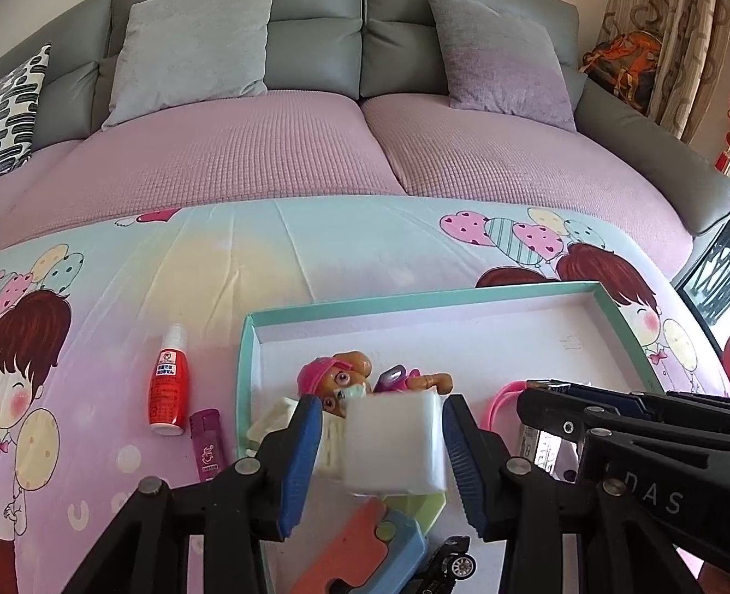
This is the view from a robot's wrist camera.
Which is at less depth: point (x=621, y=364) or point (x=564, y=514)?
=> point (x=564, y=514)
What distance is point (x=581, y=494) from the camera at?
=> approximately 2.4 inches
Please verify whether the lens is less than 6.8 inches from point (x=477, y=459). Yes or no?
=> yes
